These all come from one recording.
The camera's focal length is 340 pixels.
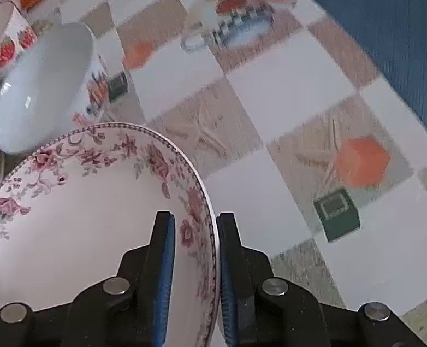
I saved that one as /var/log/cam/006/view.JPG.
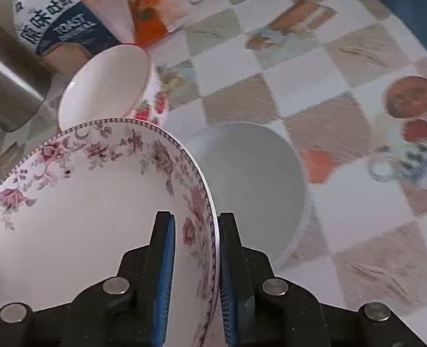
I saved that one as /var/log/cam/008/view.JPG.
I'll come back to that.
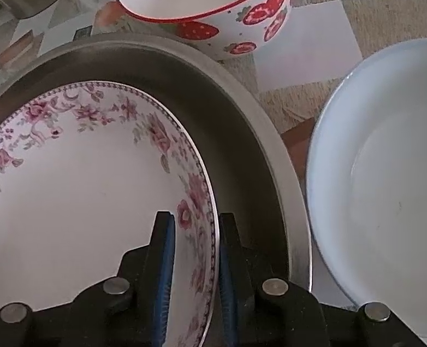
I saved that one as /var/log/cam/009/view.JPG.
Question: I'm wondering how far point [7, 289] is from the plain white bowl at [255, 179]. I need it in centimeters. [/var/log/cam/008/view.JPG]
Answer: 18.2 centimetres.

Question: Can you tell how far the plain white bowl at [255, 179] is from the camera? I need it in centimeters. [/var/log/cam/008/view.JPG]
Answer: 23.7 centimetres.

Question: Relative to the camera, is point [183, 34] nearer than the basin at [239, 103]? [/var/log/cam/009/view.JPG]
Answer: No.

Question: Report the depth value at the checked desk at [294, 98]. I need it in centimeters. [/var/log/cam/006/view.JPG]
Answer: 19.8 centimetres.

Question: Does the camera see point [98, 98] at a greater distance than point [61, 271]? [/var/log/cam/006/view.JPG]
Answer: Yes.

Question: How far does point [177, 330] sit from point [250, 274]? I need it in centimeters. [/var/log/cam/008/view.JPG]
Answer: 5.2 centimetres.

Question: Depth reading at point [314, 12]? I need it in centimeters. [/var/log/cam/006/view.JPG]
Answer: 21.2 centimetres.

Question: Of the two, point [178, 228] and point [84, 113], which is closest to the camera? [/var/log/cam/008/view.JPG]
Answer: Point [178, 228].

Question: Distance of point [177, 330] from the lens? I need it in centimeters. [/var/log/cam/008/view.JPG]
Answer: 12.1 centimetres.

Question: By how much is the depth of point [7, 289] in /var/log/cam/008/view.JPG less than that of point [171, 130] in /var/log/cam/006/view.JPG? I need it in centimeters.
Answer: 5.6 centimetres.

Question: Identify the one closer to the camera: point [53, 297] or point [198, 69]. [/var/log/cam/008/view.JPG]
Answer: Point [53, 297].

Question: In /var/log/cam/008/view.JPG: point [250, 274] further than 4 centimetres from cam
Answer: Yes.

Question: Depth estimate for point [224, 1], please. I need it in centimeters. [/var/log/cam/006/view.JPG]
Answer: 24.8 centimetres.

